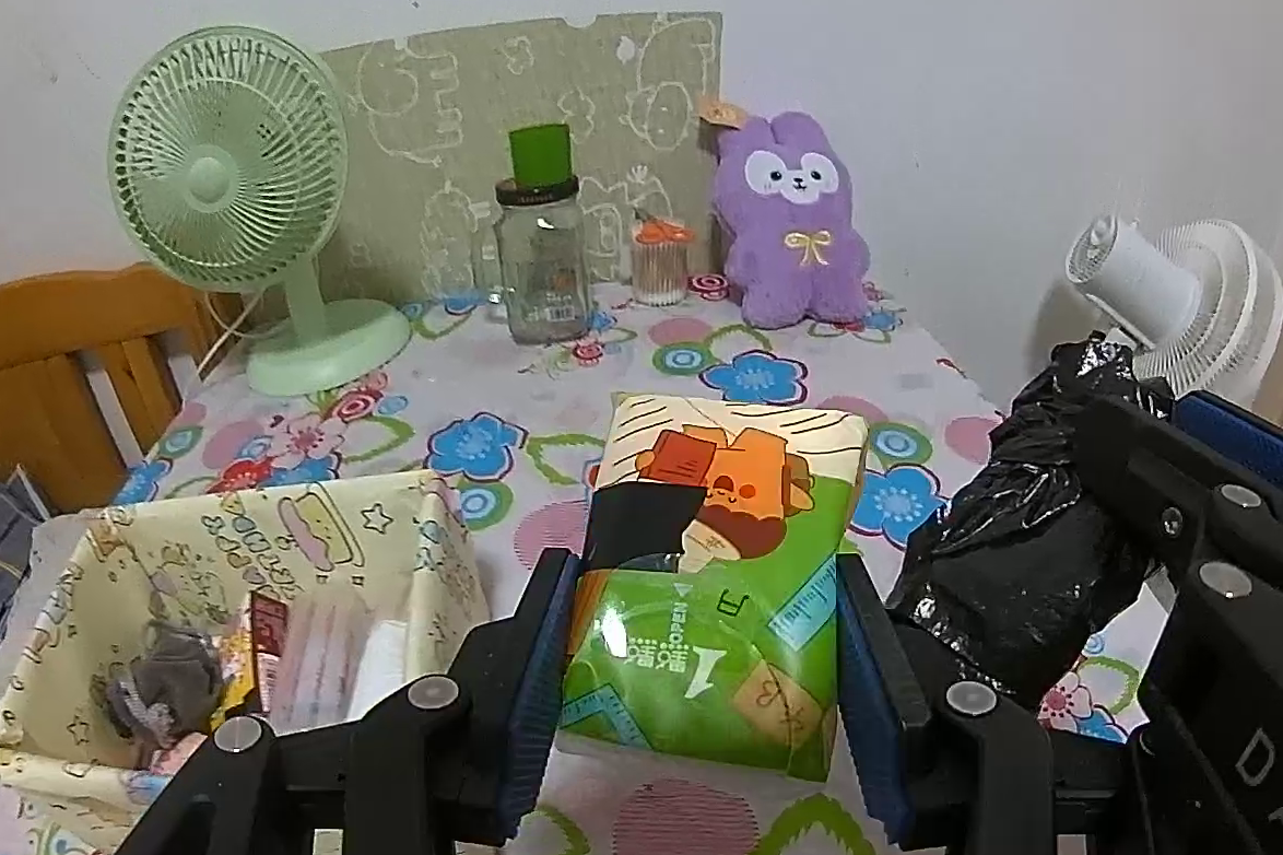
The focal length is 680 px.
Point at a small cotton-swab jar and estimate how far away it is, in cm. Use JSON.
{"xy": [662, 265], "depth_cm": 62.2}
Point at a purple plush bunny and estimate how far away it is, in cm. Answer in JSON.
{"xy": [793, 221], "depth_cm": 57.6}
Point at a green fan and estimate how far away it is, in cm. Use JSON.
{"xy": [236, 199], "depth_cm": 38.4}
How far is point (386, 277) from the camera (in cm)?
65.9
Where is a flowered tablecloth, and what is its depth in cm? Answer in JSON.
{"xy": [690, 833], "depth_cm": 22.1}
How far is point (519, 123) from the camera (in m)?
0.61
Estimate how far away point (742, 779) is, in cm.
9.5
